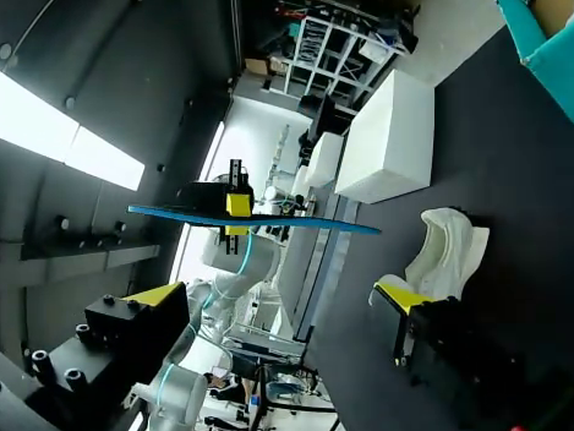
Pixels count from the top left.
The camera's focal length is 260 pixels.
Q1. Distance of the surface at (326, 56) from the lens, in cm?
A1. Around 379.9 cm.

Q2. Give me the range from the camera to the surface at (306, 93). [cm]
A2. Around 459.2 cm.

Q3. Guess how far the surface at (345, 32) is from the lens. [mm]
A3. Around 3227 mm.

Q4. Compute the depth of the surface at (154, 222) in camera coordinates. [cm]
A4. Around 471.4 cm.

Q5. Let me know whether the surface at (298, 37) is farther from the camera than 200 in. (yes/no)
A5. No.

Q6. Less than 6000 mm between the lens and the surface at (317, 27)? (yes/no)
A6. Yes.

